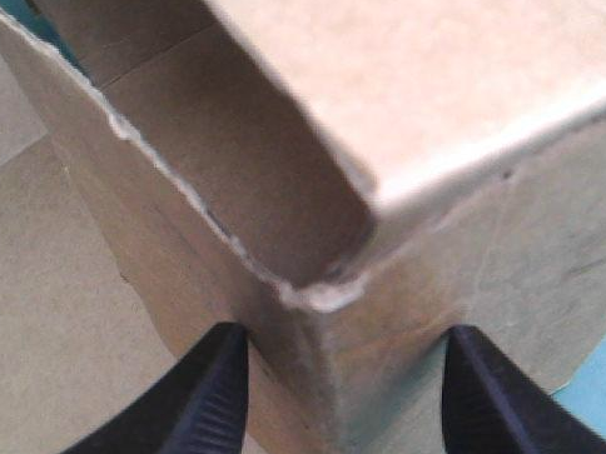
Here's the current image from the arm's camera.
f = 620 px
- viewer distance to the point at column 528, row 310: 14.1 cm.
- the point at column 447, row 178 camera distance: 7.8 cm.
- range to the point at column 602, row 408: 23.7 cm.
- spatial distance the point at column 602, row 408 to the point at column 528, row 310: 12.6 cm.
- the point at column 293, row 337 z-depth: 9.8 cm.
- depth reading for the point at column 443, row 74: 8.5 cm.
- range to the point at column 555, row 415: 8.6 cm.
